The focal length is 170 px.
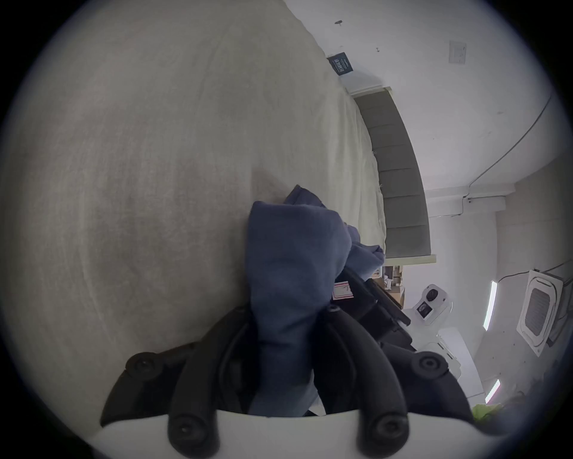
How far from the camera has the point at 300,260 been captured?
0.096m

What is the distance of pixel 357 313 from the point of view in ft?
0.423

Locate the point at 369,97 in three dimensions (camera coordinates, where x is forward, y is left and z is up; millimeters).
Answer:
(855, -578, 927)

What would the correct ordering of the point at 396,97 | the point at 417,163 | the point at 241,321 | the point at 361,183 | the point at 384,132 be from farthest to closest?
the point at 396,97 > the point at 384,132 > the point at 417,163 > the point at 361,183 > the point at 241,321

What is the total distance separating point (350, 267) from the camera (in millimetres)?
162

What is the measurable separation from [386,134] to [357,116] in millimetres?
267

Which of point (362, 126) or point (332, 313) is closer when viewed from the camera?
point (332, 313)

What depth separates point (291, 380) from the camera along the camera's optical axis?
0.075 meters

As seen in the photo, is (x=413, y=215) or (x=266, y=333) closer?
(x=266, y=333)

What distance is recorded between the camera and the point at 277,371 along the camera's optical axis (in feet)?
0.244

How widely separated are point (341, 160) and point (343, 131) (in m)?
0.114

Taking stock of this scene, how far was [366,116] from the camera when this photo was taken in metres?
0.870

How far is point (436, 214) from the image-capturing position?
4214 millimetres

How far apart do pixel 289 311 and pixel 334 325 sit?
26 millimetres

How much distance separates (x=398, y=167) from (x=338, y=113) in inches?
25.69

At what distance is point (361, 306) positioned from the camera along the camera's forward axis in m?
0.132

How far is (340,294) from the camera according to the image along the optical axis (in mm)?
142

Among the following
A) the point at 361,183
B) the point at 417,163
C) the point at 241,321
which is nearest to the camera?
the point at 241,321

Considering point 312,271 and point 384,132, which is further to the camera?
point 384,132

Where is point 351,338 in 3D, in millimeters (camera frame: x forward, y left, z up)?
(63, -29, -49)

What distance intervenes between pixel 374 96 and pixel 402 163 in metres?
0.566

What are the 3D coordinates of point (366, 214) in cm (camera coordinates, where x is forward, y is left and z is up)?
(53.1, -26.9, 5.4)

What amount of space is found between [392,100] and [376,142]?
0.400m
